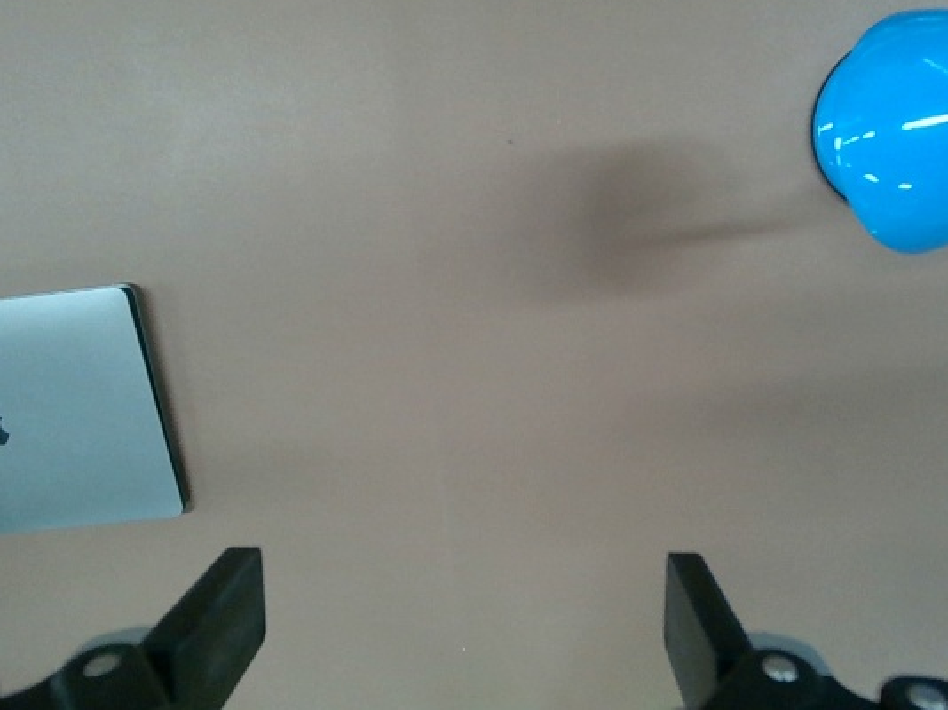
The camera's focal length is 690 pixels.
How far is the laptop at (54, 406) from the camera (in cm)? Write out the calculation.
Physical span ≈ 21.1 cm
Opposite edges: (43, 294), (66, 526)
Span in the image = √((66 - 43)² + (526 - 294)²) = 233 px
Distance = focal length · physical span / span in the image = 690 · 21.1 / 233 = 62.5 cm
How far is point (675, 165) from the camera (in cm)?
55.1
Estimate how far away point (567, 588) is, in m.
0.629
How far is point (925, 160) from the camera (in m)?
0.316
